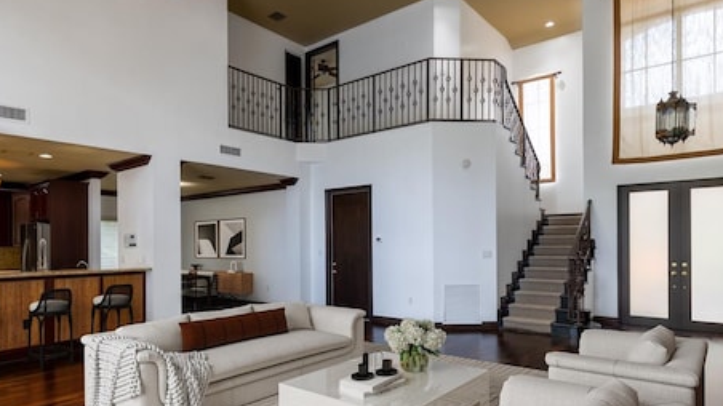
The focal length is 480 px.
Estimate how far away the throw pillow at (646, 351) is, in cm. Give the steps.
Edges: (628, 352), (670, 357)
True size ≈ 24.9 cm
Size in pixels = √((670 − 628)² + (357 − 352)²) = 42 px
Distance from the camera = focal length × true size ÷ size in pixels = 480 × 24.9 ÷ 42 = 284.6 cm
